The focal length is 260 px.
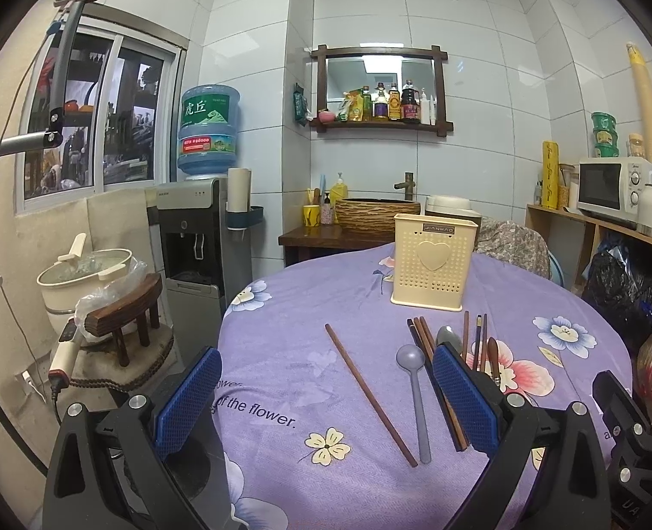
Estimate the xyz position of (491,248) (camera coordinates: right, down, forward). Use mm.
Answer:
(648, -67, 887)

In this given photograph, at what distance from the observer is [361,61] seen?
1169 mm

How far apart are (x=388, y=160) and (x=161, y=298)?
131.2cm

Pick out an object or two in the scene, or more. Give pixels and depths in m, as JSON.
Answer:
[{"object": "lone brown chopstick", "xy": [367, 390], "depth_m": 0.253}, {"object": "grey plastic spoon", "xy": [414, 395], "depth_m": 0.243}]

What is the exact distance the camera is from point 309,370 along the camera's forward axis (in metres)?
0.29

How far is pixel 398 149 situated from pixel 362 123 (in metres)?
0.24

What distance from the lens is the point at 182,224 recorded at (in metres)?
0.92

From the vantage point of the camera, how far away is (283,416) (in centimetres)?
22.0

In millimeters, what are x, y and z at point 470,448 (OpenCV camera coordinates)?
(128, 161, 164)

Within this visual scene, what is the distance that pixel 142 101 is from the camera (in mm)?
808

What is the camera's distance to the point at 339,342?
0.34 meters

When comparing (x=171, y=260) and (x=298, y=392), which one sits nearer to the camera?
(x=298, y=392)

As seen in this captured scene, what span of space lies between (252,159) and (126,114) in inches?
26.16

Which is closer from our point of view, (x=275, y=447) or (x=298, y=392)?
(x=275, y=447)

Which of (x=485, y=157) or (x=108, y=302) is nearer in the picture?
(x=108, y=302)

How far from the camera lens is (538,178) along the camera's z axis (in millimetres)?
1100

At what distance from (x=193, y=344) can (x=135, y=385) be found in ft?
2.43

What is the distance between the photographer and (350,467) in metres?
0.16
